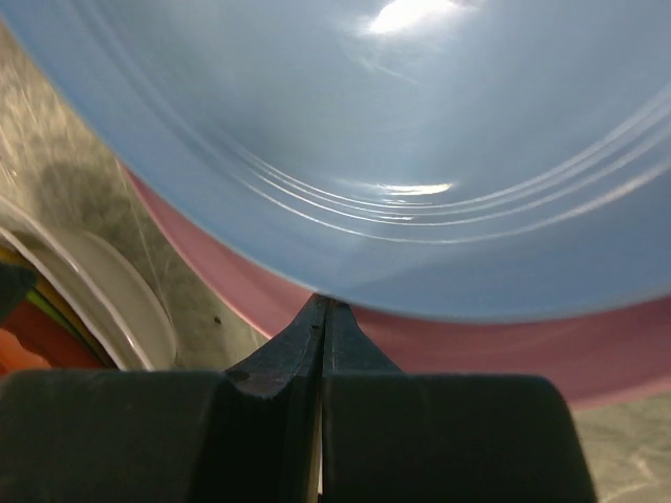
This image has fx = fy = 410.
Point 159,223 lies at roughly 6.1 inches from the camera.
Of point 476,123 and point 464,477, the lower depth value goes to point 464,477.
Looking through the camera, point 278,432 is about 2.0 inches away.
Looking at point 145,277 and point 102,84, the camera sits closer to point 102,84.
In camera coordinates, point 384,21 has a depth of 4.2 inches.
Between point 476,123 and point 159,223, the distance is 4.6 inches.
The direct distance between point 464,477 and point 102,84 works out to 6.1 inches.
